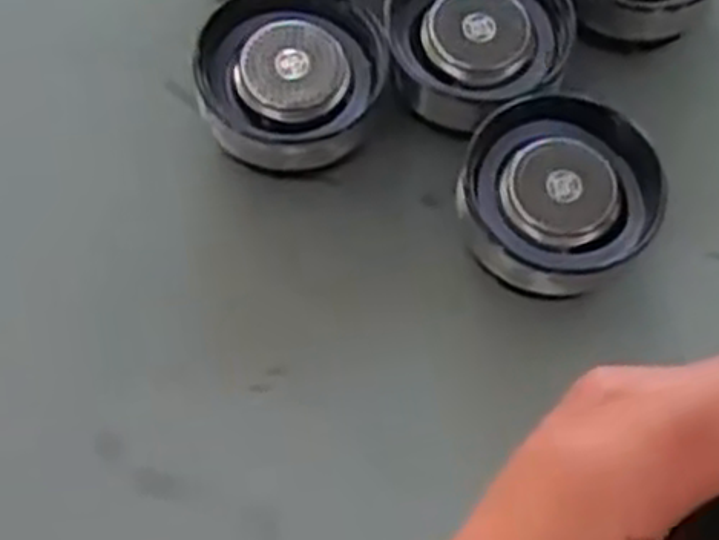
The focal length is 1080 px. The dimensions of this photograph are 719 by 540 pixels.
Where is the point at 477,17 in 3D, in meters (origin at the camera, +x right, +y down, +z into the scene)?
(0.043, -0.091, 0.398)

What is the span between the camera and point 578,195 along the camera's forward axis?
0.373m

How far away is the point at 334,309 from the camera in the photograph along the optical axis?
373 millimetres

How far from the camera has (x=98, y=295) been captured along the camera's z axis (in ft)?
1.261

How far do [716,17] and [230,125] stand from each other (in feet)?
0.664

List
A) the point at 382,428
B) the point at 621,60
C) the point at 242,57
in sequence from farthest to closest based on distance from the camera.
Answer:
the point at 621,60 → the point at 242,57 → the point at 382,428

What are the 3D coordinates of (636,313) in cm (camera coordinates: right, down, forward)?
(9.8, 1.5, 38.3)

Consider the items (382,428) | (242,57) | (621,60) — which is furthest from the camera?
(621,60)

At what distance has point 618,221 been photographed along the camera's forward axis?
0.377 m

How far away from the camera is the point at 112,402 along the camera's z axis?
363 mm

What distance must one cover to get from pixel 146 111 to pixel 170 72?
18 millimetres

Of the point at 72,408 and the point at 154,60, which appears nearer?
the point at 72,408

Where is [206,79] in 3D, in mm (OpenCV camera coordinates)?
(-54, -67, 385)

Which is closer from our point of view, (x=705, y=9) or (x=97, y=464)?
(x=97, y=464)

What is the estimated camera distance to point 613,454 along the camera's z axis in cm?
15.3

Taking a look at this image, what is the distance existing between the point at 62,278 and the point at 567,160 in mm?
183

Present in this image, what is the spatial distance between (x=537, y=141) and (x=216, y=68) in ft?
0.380

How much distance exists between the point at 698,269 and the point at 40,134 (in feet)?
0.819

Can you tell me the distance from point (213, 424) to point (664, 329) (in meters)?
0.159

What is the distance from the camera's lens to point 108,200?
0.401 metres

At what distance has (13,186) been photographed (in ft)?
1.324

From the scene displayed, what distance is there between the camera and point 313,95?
394 millimetres
